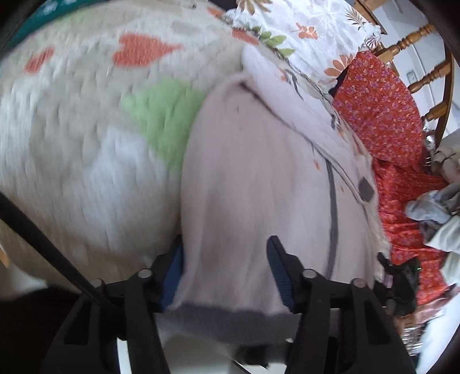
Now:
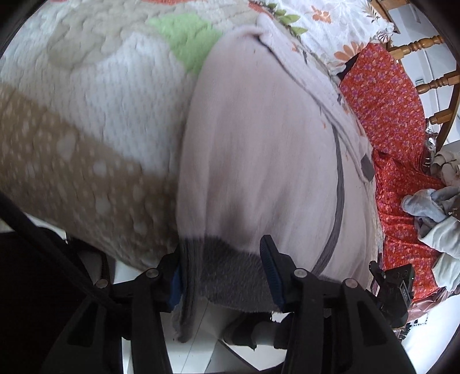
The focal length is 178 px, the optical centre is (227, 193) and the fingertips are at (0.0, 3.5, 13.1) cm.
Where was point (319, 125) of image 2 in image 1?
[311, 169]
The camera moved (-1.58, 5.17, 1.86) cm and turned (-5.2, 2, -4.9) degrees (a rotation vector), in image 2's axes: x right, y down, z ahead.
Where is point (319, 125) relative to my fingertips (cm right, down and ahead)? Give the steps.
In image 1: (311, 169)
Lens distortion: too large to triangulate
Depth ≈ 21.9 cm
Right of the camera ≈ 13.3 cm
Down from the camera ≈ -9.8 cm
Offset = (right, down, depth) - fingertips = (13.3, -9.8, 21.9) - (0.0, 3.5, 13.1) = (13.3, -13.3, 8.8) cm
Would closing now pinch that exact spot? no
